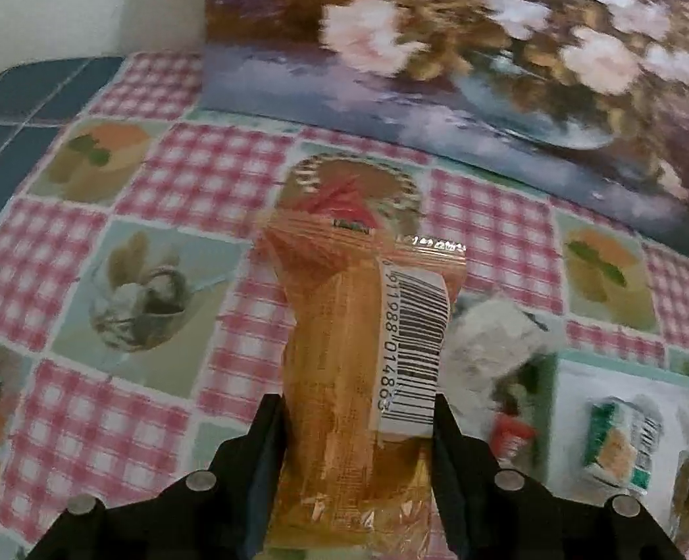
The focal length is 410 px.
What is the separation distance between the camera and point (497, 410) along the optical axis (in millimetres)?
240

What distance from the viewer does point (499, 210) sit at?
335 millimetres

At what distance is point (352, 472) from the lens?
87 mm

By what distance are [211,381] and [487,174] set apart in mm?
300

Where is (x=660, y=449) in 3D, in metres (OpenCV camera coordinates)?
(0.255, 0.133, 0.230)

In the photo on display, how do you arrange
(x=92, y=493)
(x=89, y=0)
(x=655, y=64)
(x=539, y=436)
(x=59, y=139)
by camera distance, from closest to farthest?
(x=92, y=493) → (x=539, y=436) → (x=655, y=64) → (x=59, y=139) → (x=89, y=0)

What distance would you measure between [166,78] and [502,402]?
0.462m

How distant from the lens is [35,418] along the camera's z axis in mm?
195

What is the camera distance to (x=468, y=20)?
26.9 cm

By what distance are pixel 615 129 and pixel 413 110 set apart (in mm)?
194

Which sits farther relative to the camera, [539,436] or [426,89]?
[426,89]

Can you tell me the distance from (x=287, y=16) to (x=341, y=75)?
74mm

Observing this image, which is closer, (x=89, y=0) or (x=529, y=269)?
(x=529, y=269)

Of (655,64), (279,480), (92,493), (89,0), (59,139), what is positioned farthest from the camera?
(89,0)

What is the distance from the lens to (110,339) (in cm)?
23.3

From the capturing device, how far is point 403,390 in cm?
9.6

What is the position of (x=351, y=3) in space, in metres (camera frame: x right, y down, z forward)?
(0.005, -0.229, 0.277)

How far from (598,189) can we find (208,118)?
1.281ft

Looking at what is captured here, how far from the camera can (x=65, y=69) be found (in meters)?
0.403

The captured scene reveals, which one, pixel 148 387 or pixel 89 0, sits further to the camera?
pixel 89 0

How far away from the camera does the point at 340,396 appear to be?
0.093 m

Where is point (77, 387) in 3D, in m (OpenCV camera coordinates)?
(-0.173, 0.067, 0.212)

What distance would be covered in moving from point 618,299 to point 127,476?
15.89 inches
